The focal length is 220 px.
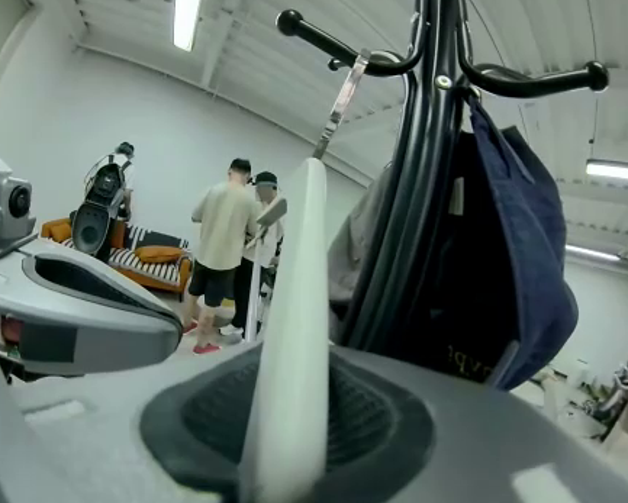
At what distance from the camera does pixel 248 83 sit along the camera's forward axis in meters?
2.39

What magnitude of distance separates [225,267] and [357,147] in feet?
9.95

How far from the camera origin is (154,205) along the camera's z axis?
8.201 ft

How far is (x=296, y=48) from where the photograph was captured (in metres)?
1.65

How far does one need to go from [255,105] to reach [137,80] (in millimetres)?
1781

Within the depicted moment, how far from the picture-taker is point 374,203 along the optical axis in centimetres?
22.3

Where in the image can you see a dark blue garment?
(528, 255)

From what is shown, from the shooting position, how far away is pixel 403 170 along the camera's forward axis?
149mm

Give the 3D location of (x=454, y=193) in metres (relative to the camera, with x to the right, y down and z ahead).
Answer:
(0.115, -0.045, 0.159)

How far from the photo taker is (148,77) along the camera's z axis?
196.6 centimetres

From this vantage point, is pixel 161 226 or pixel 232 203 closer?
pixel 232 203

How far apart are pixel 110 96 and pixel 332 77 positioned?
9.706ft

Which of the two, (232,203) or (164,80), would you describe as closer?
(232,203)

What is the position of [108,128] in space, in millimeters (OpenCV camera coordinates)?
(-2712, -1607, 1884)

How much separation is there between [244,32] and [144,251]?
8.777 ft

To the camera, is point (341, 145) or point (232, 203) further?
point (341, 145)

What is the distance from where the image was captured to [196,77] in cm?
213.3

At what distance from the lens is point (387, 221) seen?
0.530 feet
